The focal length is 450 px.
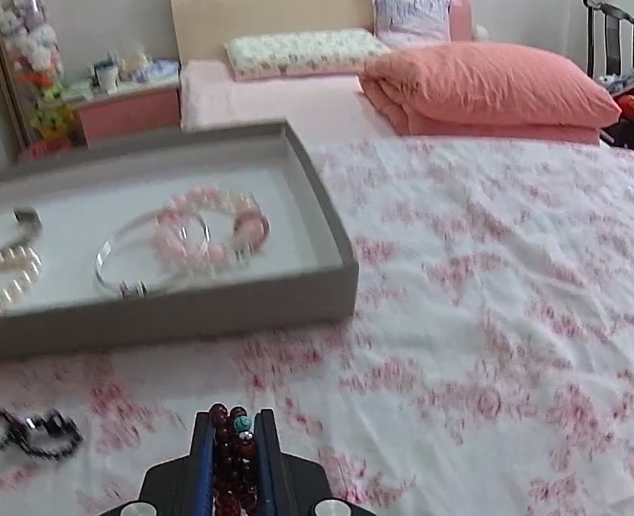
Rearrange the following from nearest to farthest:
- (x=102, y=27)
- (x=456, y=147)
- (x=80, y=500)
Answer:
(x=80, y=500) < (x=456, y=147) < (x=102, y=27)

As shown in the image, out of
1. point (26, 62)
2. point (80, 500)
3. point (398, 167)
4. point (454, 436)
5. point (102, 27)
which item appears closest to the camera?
point (80, 500)

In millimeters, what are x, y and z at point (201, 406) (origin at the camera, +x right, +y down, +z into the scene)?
(-49, 64, 182)

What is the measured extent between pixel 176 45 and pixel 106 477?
2185 mm

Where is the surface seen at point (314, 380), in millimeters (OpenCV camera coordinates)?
(0, 54, 196)

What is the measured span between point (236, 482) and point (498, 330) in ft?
0.544

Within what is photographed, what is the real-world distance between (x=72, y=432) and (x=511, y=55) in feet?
4.532

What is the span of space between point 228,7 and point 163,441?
6.873ft

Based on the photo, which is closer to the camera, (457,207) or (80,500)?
(80,500)

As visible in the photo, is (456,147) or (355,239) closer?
(355,239)

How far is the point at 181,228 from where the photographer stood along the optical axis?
28.0 centimetres

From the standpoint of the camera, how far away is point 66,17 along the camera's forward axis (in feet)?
5.542

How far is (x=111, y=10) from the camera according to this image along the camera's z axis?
5.730 feet

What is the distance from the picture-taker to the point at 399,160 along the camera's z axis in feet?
1.263

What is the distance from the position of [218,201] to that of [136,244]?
0.066 metres

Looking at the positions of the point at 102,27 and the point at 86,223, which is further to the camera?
the point at 102,27

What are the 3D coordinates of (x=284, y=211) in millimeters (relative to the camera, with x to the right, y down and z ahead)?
(-22, -32, 308)

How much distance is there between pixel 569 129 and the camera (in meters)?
1.136

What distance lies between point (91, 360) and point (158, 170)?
0.202 meters

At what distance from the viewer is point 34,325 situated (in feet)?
0.599

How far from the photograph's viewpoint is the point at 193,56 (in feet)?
6.271

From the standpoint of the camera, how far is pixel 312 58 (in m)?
1.659

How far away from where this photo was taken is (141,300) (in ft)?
0.617
